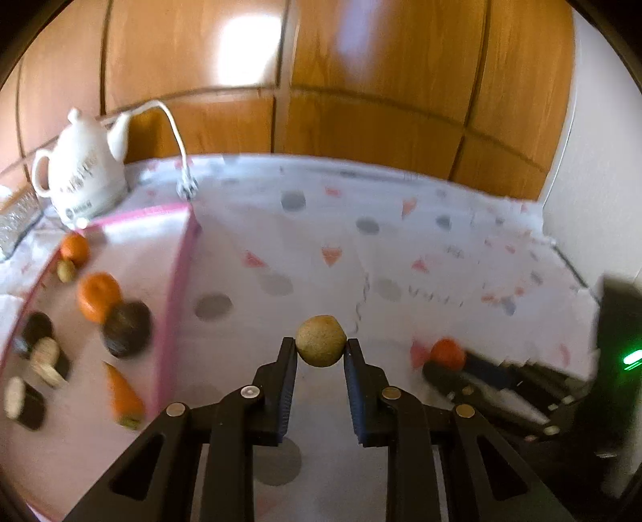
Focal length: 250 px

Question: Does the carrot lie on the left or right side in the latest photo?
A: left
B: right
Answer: A

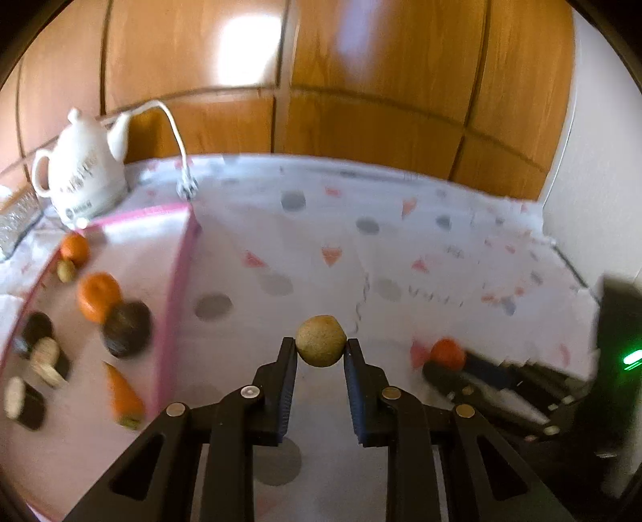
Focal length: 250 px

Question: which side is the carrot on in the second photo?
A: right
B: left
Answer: B

